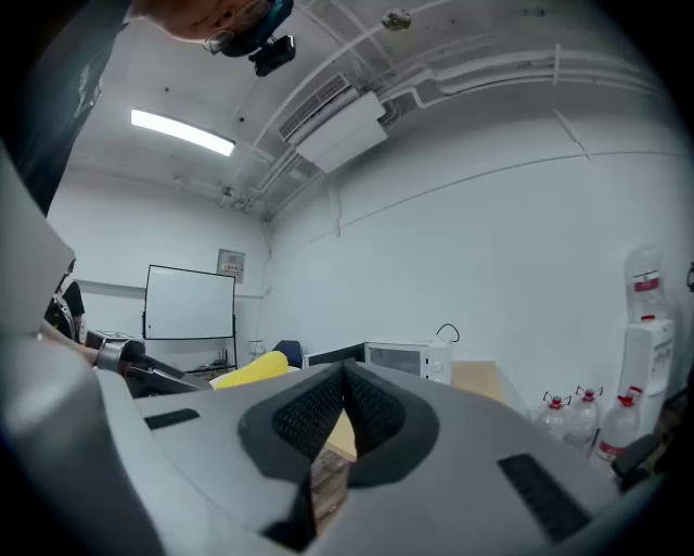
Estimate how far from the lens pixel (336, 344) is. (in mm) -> 1587 millimeters from the camera.
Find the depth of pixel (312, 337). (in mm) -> The camera is 1814 millimeters from pixel (312, 337).
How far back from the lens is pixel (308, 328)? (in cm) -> Pixel (308, 328) sits about 187.5 centimeters away.
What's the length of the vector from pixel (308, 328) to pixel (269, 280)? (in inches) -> Straight line: 49.9 inches.
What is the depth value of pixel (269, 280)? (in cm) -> It's roughly 262.6 centimeters from the lens.
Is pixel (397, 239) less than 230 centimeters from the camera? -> yes
